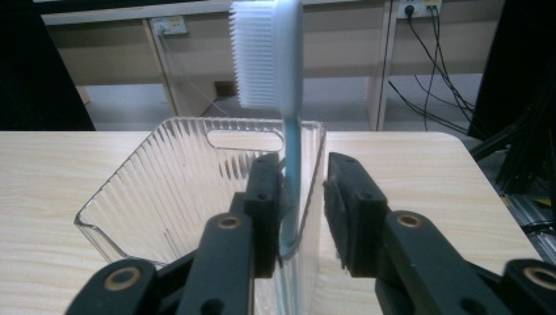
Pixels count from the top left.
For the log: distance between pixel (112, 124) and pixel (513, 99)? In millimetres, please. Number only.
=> 2264
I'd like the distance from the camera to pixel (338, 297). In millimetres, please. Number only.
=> 198
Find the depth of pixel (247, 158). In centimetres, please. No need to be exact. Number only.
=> 19
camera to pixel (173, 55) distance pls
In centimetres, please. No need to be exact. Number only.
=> 152
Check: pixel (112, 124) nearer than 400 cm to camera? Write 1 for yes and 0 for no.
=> 1
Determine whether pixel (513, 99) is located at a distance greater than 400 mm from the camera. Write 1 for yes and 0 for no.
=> 1
